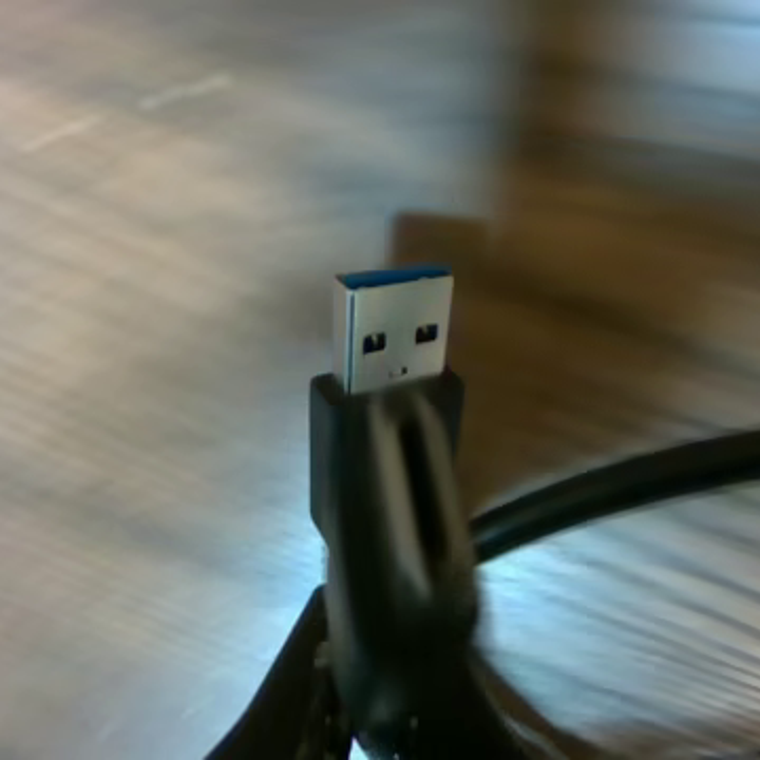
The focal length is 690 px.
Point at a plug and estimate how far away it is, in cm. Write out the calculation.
Location: (393, 334)
Endpoints: (333, 328), (447, 331)
Span in the image = sqrt((447 - 333)^2 + (331 - 328)^2) = 114 px
Real span ≈ 1.4 cm
Depth = focal length * real span / span in the image = 690 * 1.4 / 114 = 8.5 cm
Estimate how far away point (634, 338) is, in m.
0.086
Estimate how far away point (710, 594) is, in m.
0.100
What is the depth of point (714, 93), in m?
0.073
